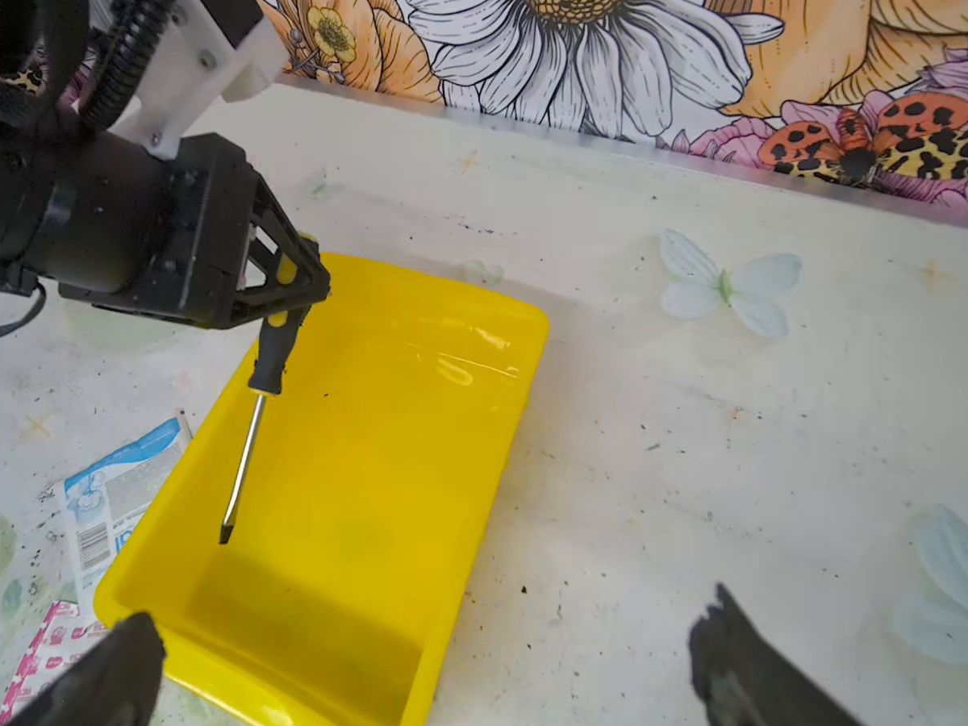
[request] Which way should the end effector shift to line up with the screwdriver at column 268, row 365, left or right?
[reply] Left, I think.
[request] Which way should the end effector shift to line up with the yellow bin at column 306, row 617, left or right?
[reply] Left, I think.
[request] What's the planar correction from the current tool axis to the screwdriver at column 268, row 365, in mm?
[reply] It's 80 millimeters to the left and 55 millimeters down.
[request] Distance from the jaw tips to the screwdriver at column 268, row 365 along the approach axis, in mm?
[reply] Estimated 181 millimeters.
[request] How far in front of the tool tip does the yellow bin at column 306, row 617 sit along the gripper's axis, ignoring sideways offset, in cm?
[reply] 15.8 centimeters more.
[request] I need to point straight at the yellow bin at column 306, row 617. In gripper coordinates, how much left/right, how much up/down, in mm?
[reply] To line the gripper up with the yellow bin at column 306, row 617 in its own frame, it should move 71 millimeters to the left and 205 millimeters down.
